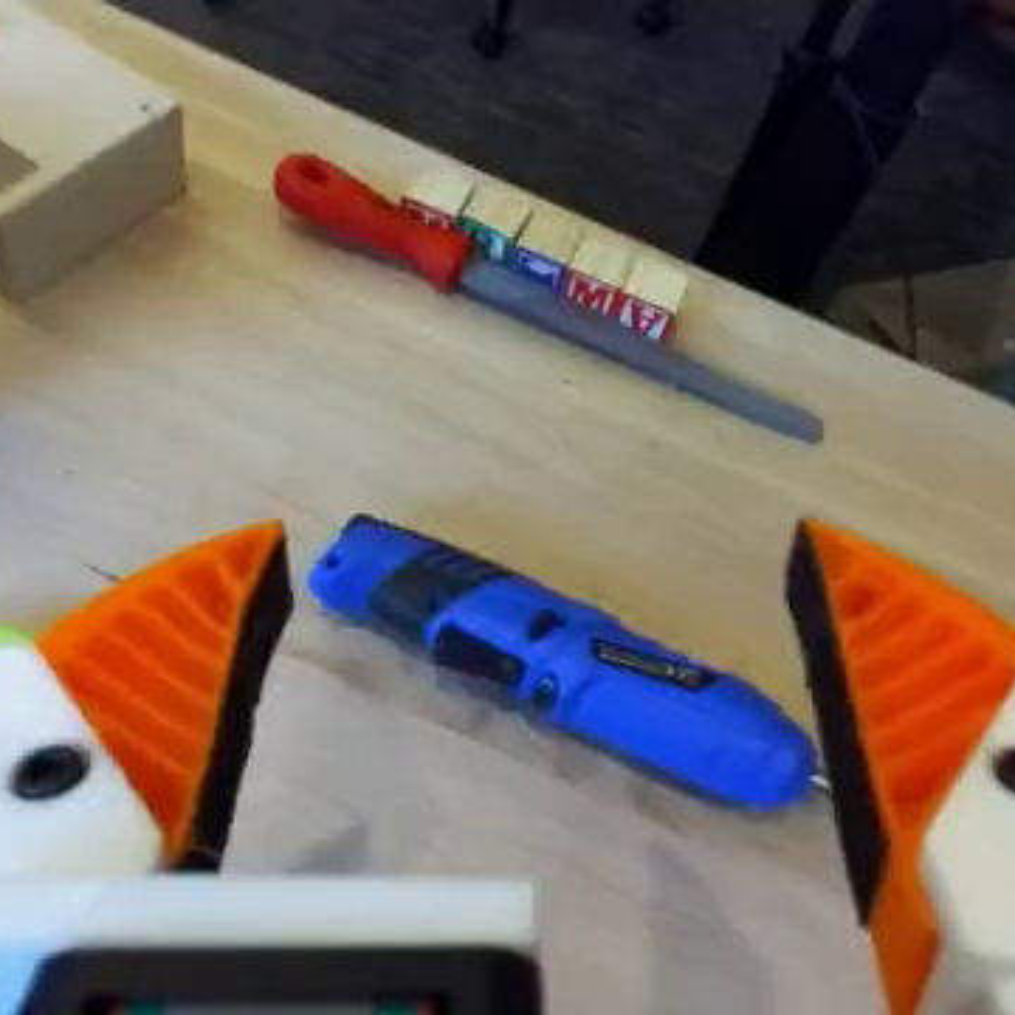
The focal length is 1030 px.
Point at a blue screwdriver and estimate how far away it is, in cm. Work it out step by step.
Position in the image: (565, 669)
Edge pixels: (328, 545), (810, 786)
Span in the image = √((810 - 328)² + (786 - 545)²) = 539 px
Actual span ≈ 20.2 cm
Distance = focal length × actual span / span in the image = 1030 × 20.2 / 539 = 38.6 cm
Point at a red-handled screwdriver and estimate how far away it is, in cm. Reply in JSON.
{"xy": [382, 221], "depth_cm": 51.5}
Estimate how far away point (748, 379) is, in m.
0.55
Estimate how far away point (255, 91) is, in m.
0.58
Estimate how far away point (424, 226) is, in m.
0.52
